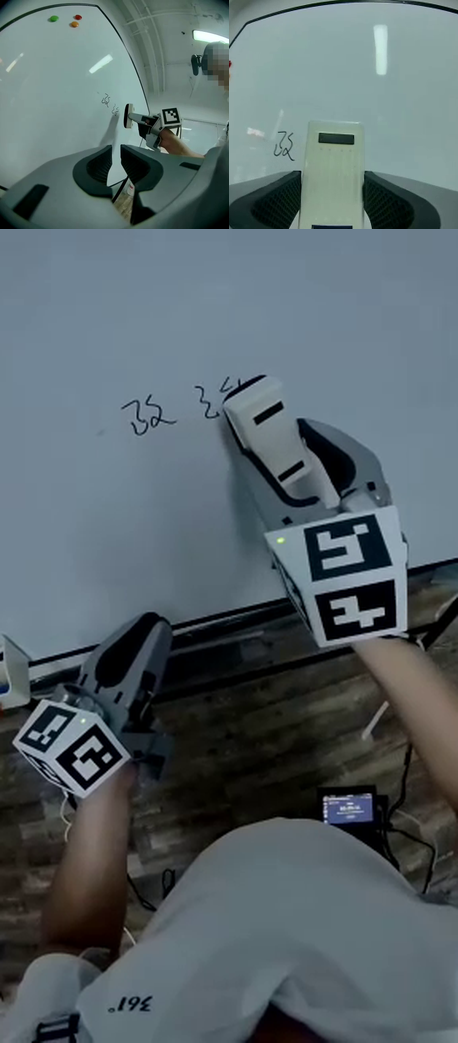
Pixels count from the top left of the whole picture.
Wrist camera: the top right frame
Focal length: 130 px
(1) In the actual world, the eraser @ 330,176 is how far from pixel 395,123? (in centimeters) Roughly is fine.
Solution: approximately 12 centimeters
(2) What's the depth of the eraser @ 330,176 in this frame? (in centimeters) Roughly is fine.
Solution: approximately 9 centimeters
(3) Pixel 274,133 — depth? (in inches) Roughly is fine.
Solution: approximately 8 inches
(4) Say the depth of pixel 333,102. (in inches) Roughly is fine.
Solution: approximately 8 inches
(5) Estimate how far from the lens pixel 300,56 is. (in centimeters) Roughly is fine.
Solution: approximately 25 centimeters
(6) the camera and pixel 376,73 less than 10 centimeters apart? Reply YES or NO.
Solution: NO
